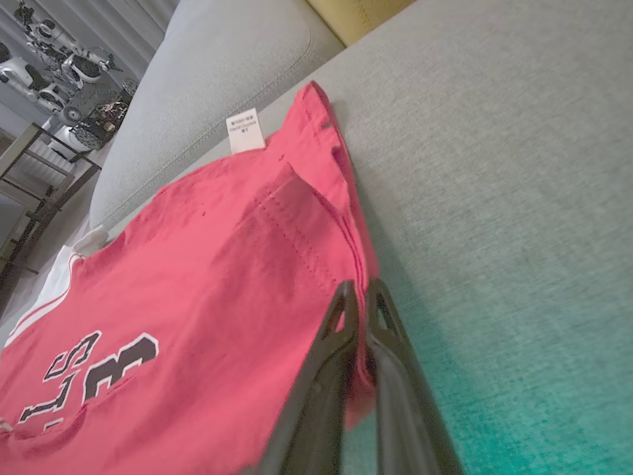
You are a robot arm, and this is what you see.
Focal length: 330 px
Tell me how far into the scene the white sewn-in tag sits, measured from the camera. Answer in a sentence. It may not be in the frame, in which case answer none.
Looking through the camera, the white sewn-in tag is about 10.4 inches away.
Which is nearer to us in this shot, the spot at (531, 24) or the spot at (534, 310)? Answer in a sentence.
The nearer to the camera, of the spot at (531, 24) and the spot at (534, 310), is the spot at (534, 310).
